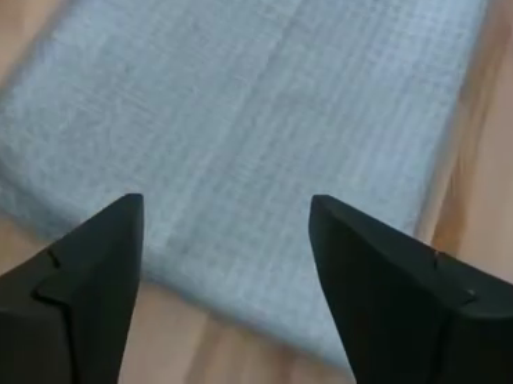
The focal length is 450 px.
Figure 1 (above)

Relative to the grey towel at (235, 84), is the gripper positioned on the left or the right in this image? Left.
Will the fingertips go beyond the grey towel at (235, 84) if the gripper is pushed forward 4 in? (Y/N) N.
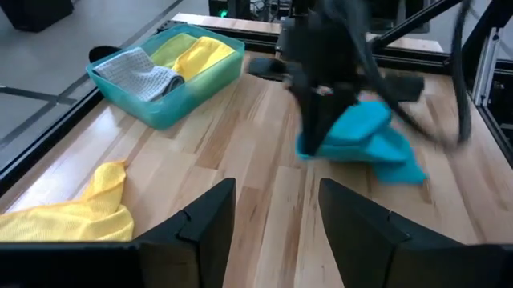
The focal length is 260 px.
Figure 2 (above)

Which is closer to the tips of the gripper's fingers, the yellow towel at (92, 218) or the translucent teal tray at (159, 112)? The yellow towel.
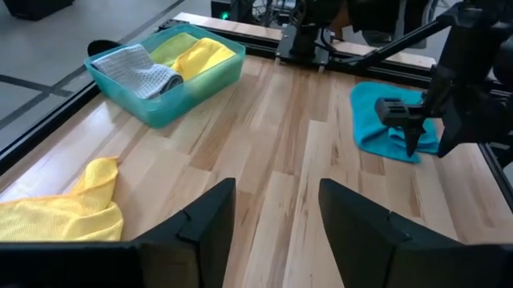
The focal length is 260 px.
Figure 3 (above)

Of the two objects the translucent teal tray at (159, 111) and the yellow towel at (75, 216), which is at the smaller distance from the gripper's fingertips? The yellow towel.
